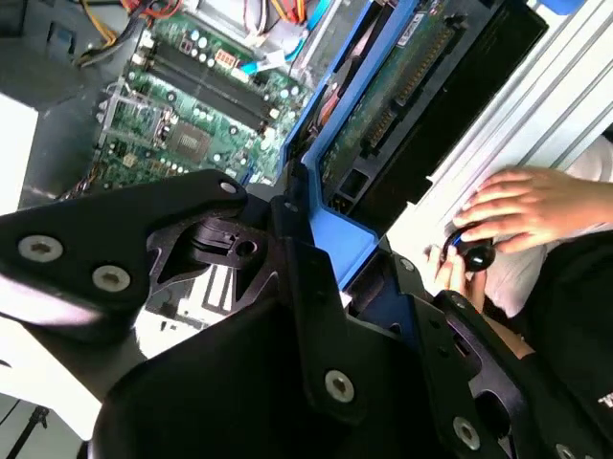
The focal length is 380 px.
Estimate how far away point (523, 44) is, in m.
0.109
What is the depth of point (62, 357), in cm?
6.2
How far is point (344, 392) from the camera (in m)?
0.067
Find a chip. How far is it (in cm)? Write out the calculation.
Pixel: (188, 141)
Endpoints: (171, 133), (206, 150)
Span in pixels = √((206 - 171)² + (150 - 133)²) = 39 px
Physical span ≈ 4.3 cm
Depth = focal length × physical span / span in pixels = 380 × 4.3 / 39 = 41.9 cm
